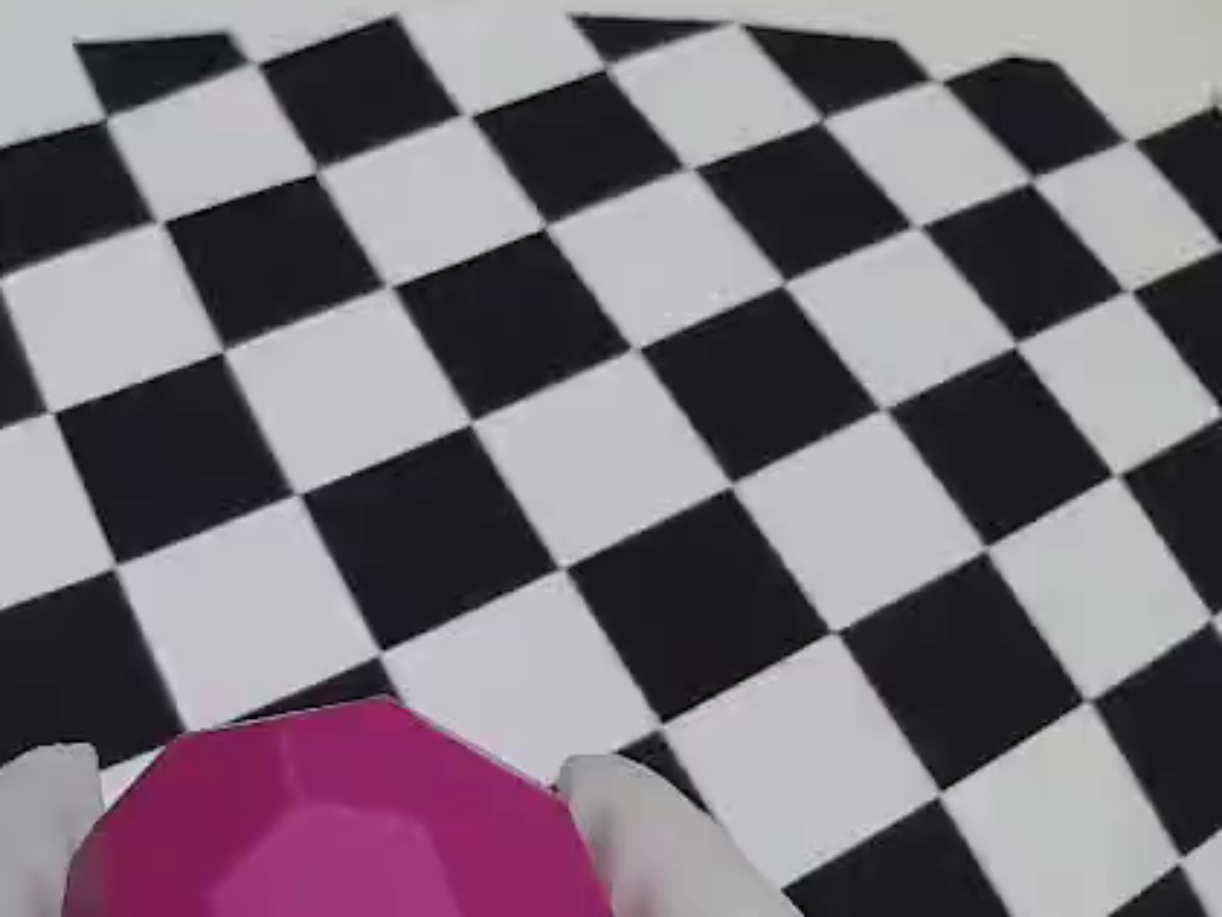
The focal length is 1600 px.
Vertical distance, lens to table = 137 millimetres
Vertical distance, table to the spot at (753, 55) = 0 millimetres
